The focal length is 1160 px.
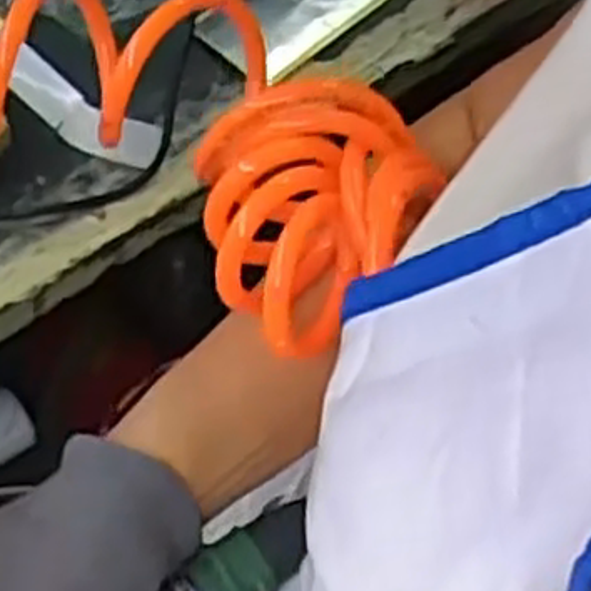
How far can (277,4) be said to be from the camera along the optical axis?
874mm

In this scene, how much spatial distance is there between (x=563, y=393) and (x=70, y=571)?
165mm

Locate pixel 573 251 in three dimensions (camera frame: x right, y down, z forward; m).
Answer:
(0.059, -0.010, 0.250)

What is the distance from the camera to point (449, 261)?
271 millimetres

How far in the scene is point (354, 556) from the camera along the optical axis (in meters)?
0.283

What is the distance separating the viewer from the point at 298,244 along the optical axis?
0.371 meters

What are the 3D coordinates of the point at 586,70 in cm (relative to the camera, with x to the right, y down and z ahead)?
(7.1, -5.5, 28.4)

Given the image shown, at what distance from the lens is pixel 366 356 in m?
0.294

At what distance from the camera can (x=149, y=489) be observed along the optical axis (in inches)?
14.22

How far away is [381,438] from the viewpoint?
11.16 inches

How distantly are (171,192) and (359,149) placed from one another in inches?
16.09

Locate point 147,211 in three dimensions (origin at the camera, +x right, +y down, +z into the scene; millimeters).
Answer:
(-99, -57, 772)

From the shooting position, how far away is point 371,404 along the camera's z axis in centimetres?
28.9

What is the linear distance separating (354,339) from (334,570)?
0.182 feet

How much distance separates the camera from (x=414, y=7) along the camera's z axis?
89.3cm
